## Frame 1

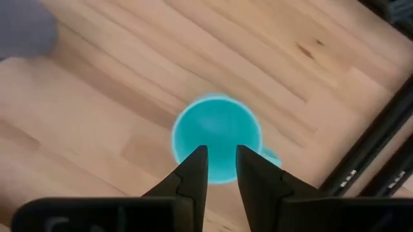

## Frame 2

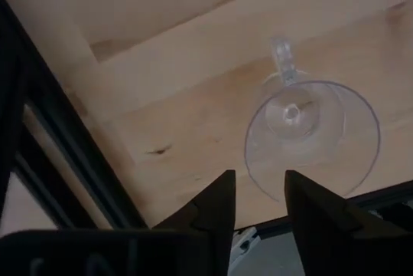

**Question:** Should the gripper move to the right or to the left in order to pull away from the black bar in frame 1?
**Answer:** Left.

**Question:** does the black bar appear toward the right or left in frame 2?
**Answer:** Left.

